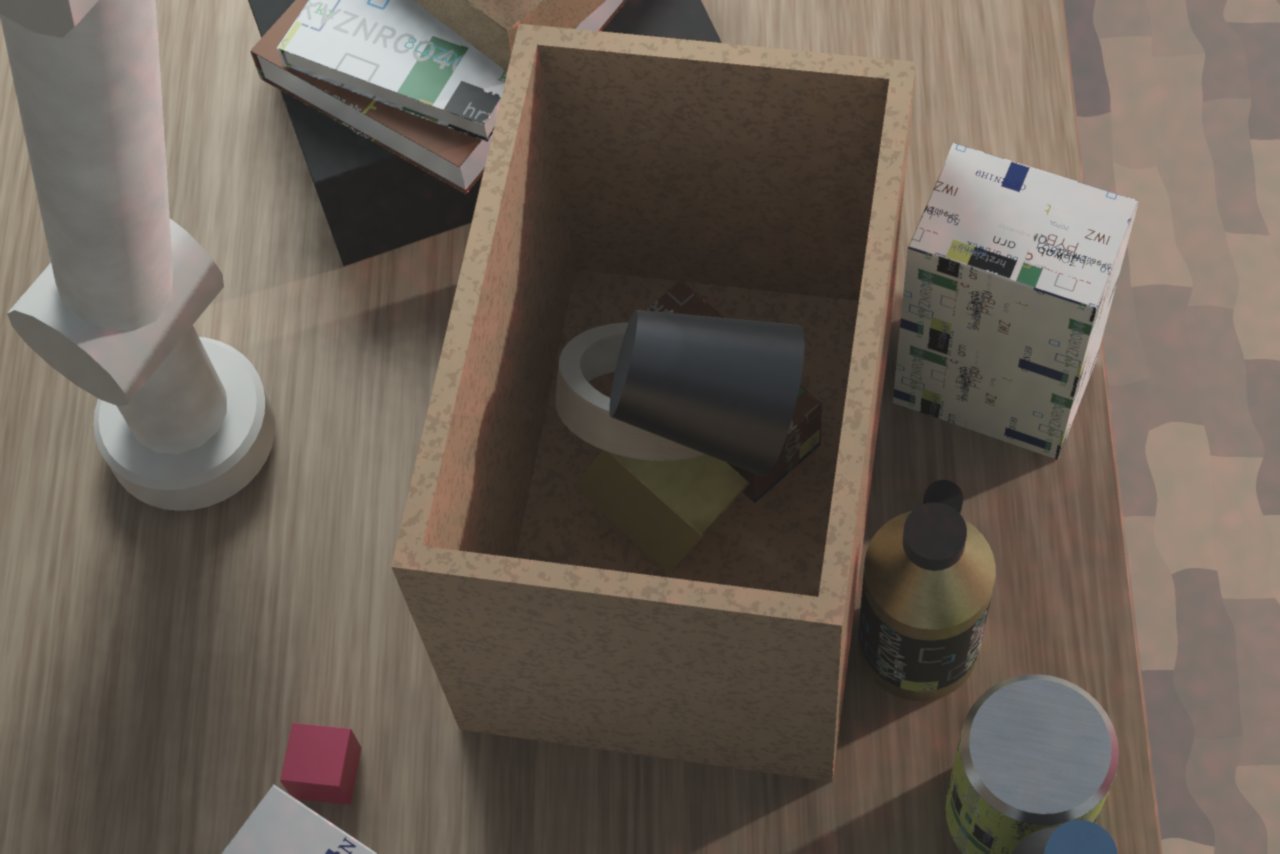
- I want to know how far the box at [1008, 298] is from the camera.
- 106.1 centimeters.
- I want to know how far the cube at [321, 763] is from the camera.
- 109.8 centimeters.
- I want to know how far the cup at [710, 384] is from the camera.
- 101.7 centimeters.
